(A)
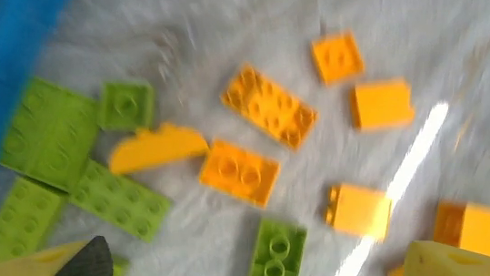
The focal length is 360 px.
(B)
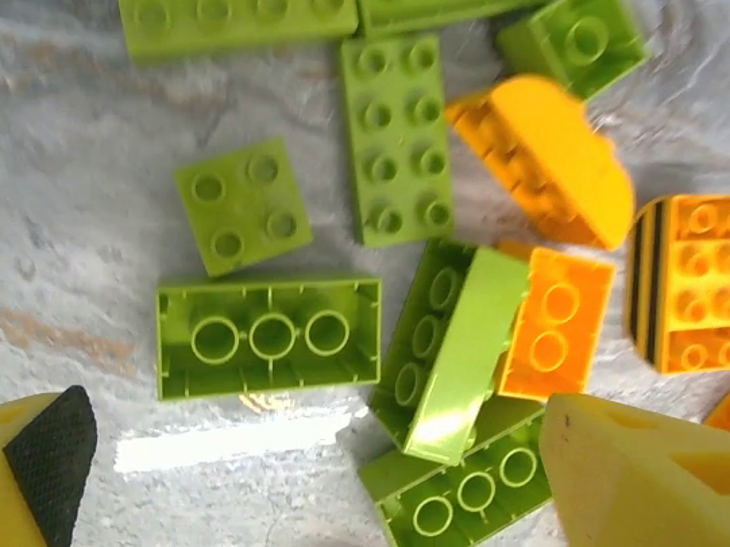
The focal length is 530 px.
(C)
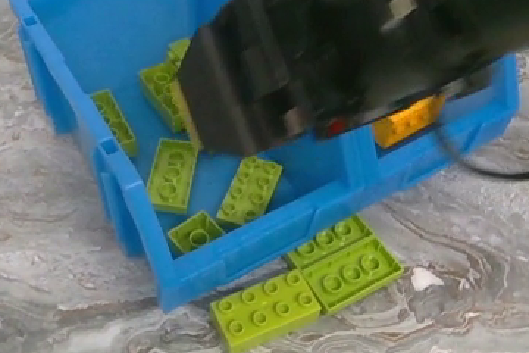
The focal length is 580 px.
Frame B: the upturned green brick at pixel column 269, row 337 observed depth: 16 cm
